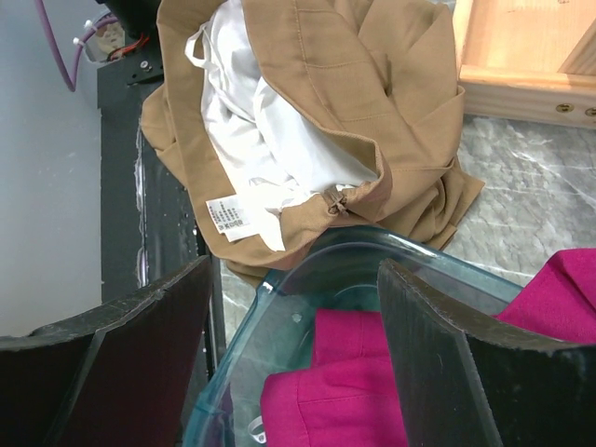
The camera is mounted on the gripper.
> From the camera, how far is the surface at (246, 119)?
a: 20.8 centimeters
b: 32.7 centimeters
b
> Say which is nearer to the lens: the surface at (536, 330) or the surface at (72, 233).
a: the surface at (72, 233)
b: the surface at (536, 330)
b
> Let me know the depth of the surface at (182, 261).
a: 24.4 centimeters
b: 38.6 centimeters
b
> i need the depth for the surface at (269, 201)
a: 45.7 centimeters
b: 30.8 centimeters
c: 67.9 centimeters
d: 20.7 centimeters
b
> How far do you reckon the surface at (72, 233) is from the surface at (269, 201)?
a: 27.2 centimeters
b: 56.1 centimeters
a
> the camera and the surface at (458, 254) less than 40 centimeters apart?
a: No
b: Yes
b
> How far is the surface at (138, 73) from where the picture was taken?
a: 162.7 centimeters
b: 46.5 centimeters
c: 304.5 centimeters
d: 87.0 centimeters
b
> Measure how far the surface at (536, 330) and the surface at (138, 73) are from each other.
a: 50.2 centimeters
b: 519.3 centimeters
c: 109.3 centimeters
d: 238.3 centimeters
a
